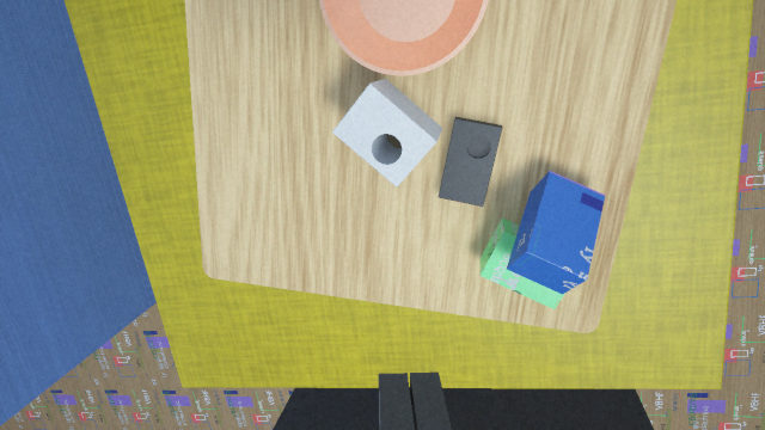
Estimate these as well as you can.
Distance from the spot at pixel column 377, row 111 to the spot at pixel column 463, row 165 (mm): 100
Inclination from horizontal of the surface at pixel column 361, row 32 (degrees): 49
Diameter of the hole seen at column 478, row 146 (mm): 20
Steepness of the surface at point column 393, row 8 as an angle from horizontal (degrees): 0
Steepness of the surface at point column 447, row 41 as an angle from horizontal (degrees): 51
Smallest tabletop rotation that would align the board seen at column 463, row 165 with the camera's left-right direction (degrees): 81
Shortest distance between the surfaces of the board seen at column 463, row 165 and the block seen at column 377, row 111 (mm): 9
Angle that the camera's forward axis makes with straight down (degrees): 21
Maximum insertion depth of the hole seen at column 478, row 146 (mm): 5
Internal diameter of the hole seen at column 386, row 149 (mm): 24
